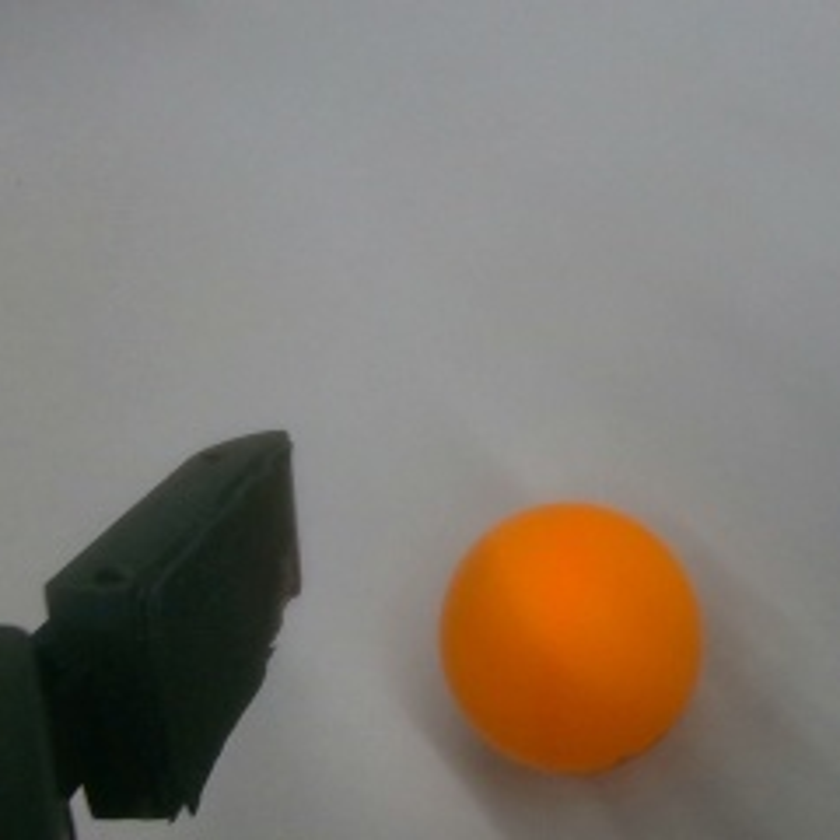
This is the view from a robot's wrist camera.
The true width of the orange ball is 4.0 centimeters.
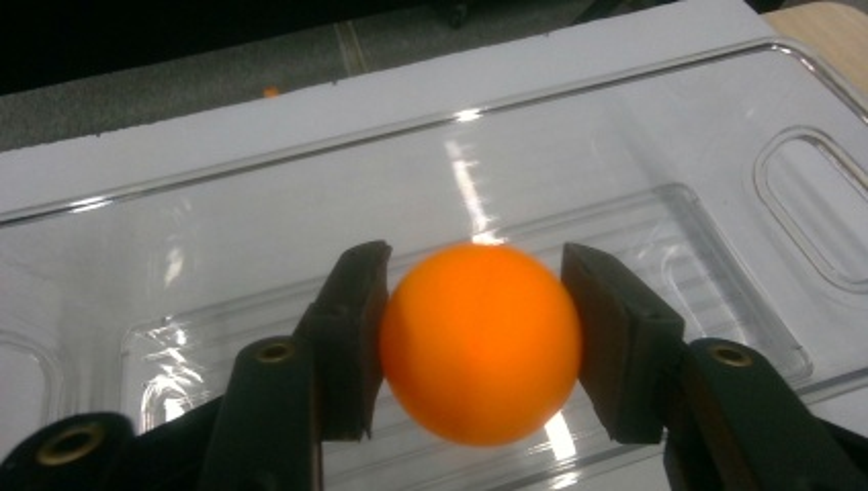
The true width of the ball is 3.8 centimeters.
